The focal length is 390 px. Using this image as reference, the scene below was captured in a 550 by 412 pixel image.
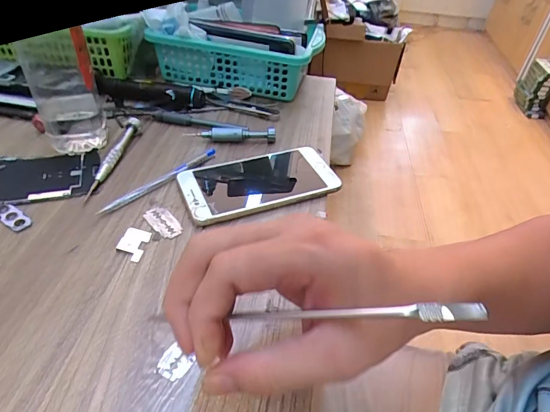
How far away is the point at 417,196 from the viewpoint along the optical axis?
1.622 meters

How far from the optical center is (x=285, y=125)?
1.644 ft

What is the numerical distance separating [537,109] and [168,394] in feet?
7.656

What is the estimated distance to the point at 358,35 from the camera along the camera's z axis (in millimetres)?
2137

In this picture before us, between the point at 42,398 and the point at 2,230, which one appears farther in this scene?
the point at 2,230

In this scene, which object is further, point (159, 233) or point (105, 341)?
point (159, 233)

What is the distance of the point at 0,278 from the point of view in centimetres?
30.2

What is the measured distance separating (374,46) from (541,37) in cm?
83.8

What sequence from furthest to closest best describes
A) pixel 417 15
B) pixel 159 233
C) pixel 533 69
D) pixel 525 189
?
pixel 417 15 → pixel 533 69 → pixel 525 189 → pixel 159 233

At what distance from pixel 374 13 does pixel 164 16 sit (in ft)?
6.125

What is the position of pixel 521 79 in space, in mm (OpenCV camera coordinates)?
(1345, -689, 2140)

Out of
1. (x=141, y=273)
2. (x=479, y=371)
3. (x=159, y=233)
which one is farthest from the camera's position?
(x=479, y=371)

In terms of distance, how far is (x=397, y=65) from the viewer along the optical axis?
2093 mm

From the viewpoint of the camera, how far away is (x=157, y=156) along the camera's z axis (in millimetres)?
429

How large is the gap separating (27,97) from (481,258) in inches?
20.14

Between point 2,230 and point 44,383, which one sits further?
point 2,230

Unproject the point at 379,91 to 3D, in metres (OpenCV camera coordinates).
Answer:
(0.565, -0.622, 2.128)

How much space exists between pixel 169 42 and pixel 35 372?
42.1 cm

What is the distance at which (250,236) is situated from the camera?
200mm

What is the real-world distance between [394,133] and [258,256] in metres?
1.863

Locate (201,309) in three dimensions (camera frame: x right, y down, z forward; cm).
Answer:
(-3.5, 4.9, 18.5)

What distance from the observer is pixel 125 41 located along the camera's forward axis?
515 mm

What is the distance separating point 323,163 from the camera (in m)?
0.424
